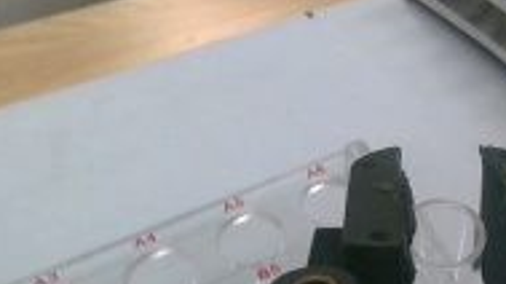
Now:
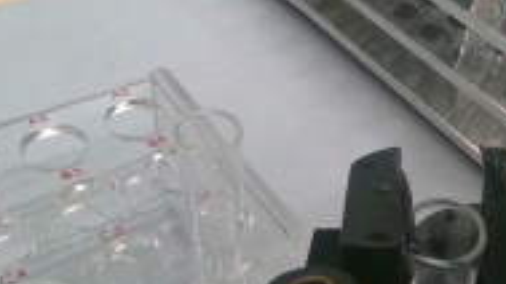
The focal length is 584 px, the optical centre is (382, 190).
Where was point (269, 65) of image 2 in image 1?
[448, 107]
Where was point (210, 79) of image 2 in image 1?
[387, 124]
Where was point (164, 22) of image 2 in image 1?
[340, 63]
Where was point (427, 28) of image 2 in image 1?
out of view
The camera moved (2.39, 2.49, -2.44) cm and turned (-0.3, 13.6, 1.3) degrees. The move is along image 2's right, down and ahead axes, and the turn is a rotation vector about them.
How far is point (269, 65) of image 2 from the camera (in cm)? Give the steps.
Same point in image 1: (448, 107)
Lens distortion: small
With the camera's turn undone = (448, 107) rotated by (0.3, -13.6, -1.3) degrees = (307, 104)
Parallax in y = 104 − 65 = 39 px
Pixels from centre = 104 − 190 = -86 px
Depth = (focal length × move down − pixels from centre × move ahead) ÷ parallax = (584 × 2.49 − (-86) × (-2.44)) ÷ 39 = (1454.16 − 209.84) ÷ 39 = 1244.32 ÷ 39 = 31.9 cm
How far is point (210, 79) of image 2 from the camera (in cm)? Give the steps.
Same point in image 1: (387, 124)
Lens distortion: small
With the camera's turn undone = (387, 124) rotated by (0.3, -13.6, -1.3) degrees = (244, 121)
Parallax in y = 121 − 79 = 42 px
Pixels from centre = 121 − 190 = -69 px
Depth = (focal length × move down − pixels from centre × move ahead) ÷ parallax = (584 × 2.49 − (-69) × (-2.44)) ÷ 42 = (1454.16 − 168.36) ÷ 42 = 1285.8 ÷ 42 = 30.6 cm
